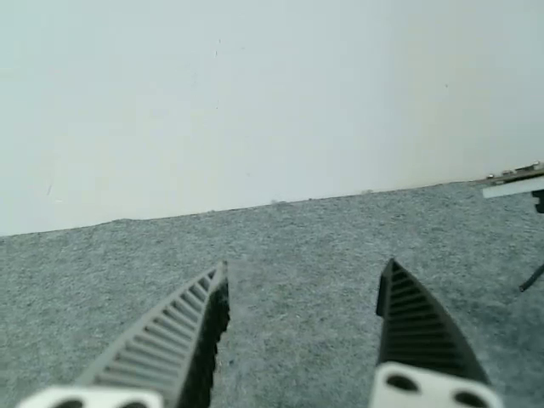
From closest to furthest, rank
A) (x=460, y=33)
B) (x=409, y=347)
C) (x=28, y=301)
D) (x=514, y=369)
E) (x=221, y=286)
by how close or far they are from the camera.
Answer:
(x=409, y=347)
(x=221, y=286)
(x=514, y=369)
(x=28, y=301)
(x=460, y=33)

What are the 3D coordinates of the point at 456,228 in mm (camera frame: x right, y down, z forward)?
(189, 23, 391)

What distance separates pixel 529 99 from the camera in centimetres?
43.1

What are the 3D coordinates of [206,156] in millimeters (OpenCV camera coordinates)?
(-69, -52, 413)

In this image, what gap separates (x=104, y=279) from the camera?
0.35 metres

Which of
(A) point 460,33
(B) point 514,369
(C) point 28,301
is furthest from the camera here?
(A) point 460,33

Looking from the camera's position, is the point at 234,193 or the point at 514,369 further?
the point at 234,193

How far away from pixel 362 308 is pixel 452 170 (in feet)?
0.82

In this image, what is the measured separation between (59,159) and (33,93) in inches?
2.64

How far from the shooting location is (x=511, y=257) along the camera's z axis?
0.35 meters

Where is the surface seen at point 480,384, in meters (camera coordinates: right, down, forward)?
(0.040, 0.035, 0.074)

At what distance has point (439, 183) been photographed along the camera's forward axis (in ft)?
1.55

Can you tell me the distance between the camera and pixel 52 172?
397 millimetres

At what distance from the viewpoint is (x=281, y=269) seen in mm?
350

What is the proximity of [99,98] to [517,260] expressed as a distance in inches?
16.33

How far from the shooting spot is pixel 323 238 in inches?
15.26

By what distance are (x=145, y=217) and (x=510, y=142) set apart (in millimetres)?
436

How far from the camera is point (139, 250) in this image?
390 millimetres

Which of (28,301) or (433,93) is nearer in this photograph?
(28,301)

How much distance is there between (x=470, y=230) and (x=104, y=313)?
349 mm

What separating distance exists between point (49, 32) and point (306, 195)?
29.9cm

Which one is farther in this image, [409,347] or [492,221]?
[492,221]

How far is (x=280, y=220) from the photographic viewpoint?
0.42m
